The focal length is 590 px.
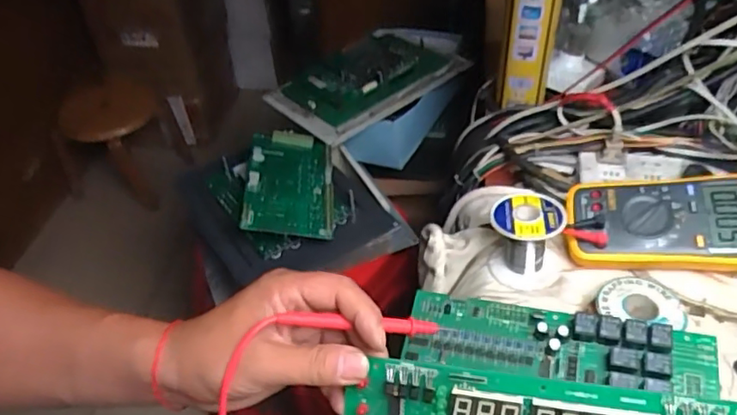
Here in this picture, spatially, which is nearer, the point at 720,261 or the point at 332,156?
the point at 720,261

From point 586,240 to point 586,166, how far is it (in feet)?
0.475

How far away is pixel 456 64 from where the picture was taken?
3.235 ft

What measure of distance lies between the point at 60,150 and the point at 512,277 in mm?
1393

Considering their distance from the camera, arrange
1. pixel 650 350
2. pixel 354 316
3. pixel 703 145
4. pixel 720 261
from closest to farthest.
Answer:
pixel 354 316
pixel 650 350
pixel 720 261
pixel 703 145

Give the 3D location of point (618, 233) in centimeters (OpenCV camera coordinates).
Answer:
(22.5, 2.3, 52.7)

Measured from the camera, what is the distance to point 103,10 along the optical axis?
58.61 inches

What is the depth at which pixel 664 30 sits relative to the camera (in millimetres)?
733

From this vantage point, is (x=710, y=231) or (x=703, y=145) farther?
(x=703, y=145)

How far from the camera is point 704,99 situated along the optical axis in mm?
644

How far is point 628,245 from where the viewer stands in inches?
20.41

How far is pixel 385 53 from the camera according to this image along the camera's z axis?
100.4 cm

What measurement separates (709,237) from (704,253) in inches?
0.61

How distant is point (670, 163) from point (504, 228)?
262mm

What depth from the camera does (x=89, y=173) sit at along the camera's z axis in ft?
5.148

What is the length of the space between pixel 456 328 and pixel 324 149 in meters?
0.472

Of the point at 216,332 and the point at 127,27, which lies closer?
the point at 216,332

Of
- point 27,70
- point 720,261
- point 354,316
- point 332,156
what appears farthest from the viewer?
point 27,70

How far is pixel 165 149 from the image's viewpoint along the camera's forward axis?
1.759m

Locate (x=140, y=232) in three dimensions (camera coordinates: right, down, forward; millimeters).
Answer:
(-633, 69, 1629)

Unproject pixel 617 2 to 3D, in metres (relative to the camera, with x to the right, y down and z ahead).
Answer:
(0.322, -0.266, 0.758)

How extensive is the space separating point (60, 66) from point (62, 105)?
96 millimetres

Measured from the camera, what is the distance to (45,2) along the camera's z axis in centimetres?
142.0
